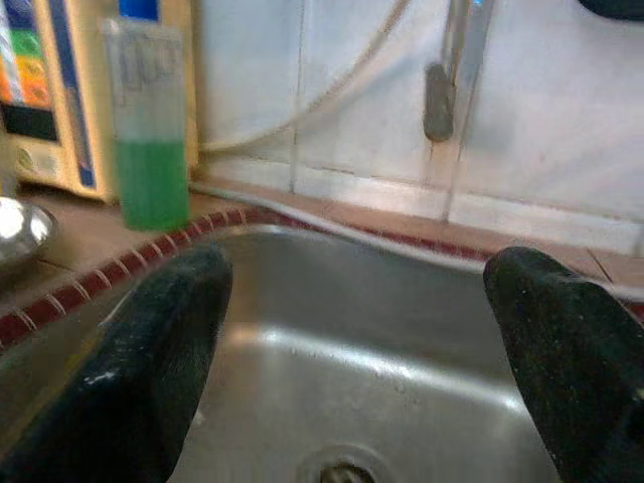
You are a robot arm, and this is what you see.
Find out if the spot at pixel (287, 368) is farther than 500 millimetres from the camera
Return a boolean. False
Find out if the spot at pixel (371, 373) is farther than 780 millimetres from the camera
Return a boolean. False
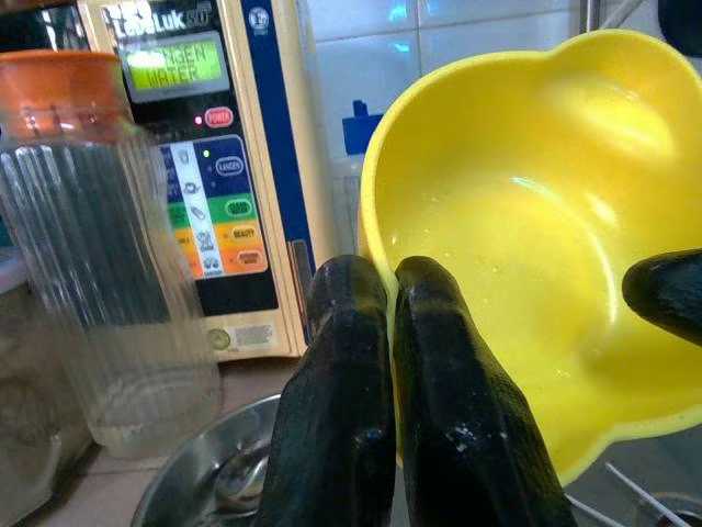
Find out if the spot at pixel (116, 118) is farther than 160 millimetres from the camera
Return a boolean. True
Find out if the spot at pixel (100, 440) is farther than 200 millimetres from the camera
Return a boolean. True
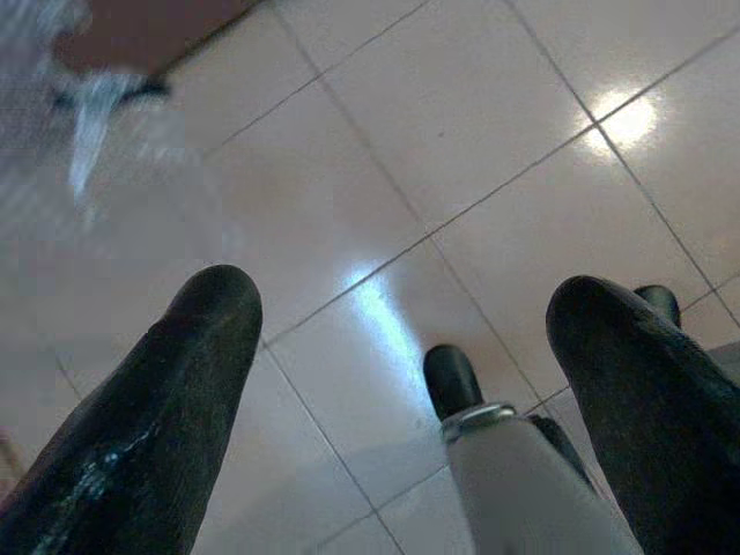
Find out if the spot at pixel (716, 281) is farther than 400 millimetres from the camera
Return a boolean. True
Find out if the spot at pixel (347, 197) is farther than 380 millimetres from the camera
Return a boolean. True
